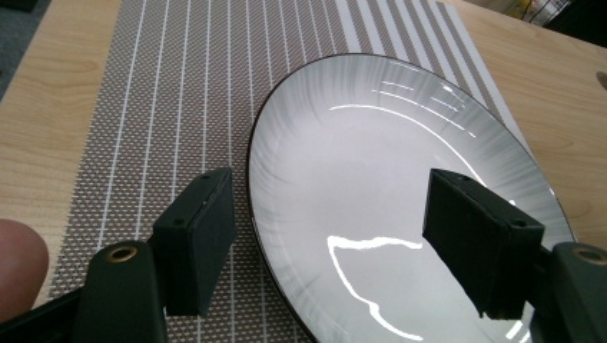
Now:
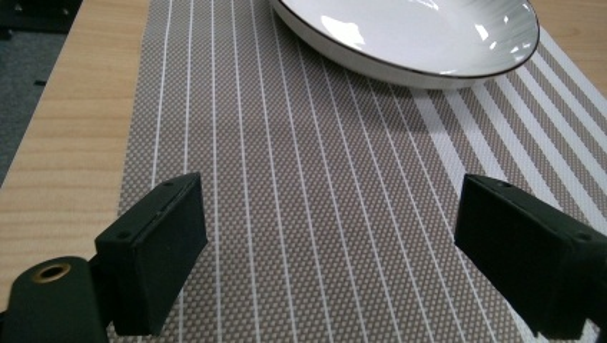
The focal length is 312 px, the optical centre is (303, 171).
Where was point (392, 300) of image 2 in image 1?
out of view
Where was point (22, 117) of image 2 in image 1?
out of view
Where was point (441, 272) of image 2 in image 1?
out of view
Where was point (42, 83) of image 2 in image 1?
out of view
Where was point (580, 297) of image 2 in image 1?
on the gripper
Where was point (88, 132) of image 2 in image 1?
out of view
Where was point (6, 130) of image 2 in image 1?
out of view
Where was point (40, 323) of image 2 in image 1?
on the gripper
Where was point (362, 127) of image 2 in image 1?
out of view
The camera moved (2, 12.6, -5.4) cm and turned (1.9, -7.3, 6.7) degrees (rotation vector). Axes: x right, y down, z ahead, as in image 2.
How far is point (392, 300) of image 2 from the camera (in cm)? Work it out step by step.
Match in image 1: out of view, so can't triangulate
Depth: about 12.0 cm
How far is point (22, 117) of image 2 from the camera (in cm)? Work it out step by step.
Match in image 1: out of view, so can't triangulate
Depth: about 87.5 cm
